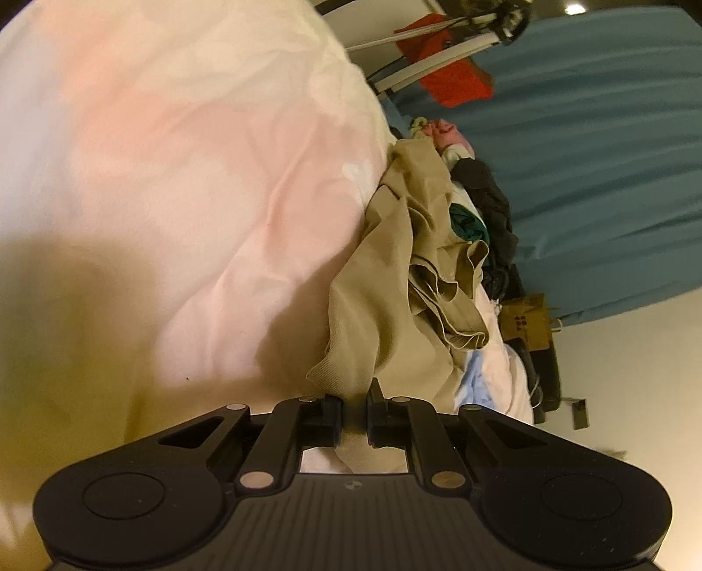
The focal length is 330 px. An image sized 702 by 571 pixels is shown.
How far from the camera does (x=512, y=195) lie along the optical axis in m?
1.330

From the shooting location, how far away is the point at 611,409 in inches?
45.62

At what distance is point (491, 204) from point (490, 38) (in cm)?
58.2

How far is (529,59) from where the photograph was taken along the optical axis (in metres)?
0.890

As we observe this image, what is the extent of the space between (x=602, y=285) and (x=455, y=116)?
4.023ft

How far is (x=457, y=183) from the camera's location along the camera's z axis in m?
1.014

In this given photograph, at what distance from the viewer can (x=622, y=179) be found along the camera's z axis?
3.498 feet

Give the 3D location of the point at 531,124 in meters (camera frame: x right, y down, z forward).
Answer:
(0.748, -0.712, 1.093)

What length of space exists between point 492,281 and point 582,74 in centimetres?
100.9

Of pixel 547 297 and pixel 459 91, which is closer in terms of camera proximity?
pixel 459 91

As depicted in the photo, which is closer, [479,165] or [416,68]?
[416,68]

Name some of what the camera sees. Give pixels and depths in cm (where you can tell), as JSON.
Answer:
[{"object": "cardboard box", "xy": [526, 325], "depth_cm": 147.4}, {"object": "red cloth", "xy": [452, 83], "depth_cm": 81.7}, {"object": "khaki garment", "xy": [386, 307]}]

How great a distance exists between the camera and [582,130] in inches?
40.05

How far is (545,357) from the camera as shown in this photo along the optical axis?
4.808 feet

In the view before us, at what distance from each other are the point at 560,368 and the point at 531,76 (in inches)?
58.61

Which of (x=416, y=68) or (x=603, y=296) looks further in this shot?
(x=603, y=296)

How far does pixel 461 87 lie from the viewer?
32.10 inches

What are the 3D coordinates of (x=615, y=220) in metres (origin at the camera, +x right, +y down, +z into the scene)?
(1.287, -0.352, 1.187)
